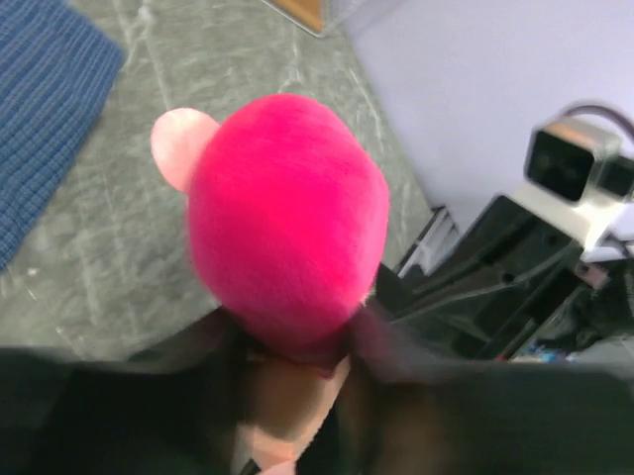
Query: Tell me if the point at column 538, row 82 is farther away than the point at column 218, row 198. True or false?
Result: True
Query: depth from camera for the point at column 320, row 246
Use mm.
Result: ~92 mm
Query: From where this photo was taken, how far away is the point at column 218, row 60 (mm)?
Result: ~453 mm
